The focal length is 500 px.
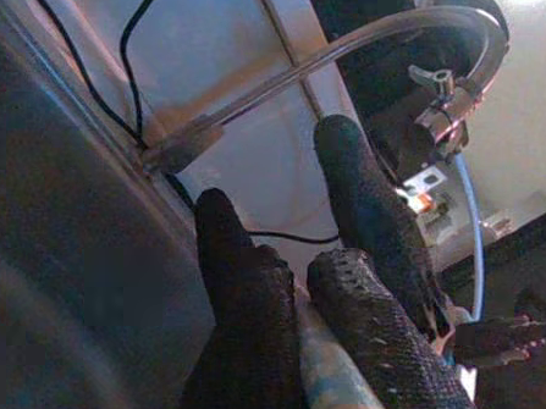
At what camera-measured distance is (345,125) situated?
6.61 inches

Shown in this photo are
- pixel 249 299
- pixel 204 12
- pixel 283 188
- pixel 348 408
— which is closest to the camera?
pixel 348 408

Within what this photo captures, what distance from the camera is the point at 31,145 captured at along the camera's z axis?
0.403m

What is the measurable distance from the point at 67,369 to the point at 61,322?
1.91 inches

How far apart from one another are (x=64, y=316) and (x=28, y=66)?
0.842ft

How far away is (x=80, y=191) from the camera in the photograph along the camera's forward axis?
443 millimetres

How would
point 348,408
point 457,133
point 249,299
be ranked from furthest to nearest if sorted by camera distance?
point 457,133
point 249,299
point 348,408

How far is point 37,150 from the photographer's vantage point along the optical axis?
40.7cm

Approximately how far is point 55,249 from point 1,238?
0.049 metres

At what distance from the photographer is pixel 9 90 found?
0.369 meters

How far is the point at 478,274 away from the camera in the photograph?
40.7cm

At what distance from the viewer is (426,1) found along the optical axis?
0.614 m

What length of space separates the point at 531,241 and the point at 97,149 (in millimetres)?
460

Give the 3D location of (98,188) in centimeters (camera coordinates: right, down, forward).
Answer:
(-16.4, -1.5, 45.0)

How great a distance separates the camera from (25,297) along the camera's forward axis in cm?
46.2

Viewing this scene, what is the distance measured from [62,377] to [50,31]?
0.335 meters

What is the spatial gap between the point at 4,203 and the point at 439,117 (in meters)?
0.360

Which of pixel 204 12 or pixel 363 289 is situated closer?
pixel 363 289

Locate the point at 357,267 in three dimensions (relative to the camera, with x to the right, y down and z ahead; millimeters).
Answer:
(14, 11, 82)

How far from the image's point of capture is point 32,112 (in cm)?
38.9

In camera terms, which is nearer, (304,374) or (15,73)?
(304,374)

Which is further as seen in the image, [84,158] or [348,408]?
[84,158]

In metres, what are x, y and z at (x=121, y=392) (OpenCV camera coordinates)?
(-0.166, 0.206, 0.518)
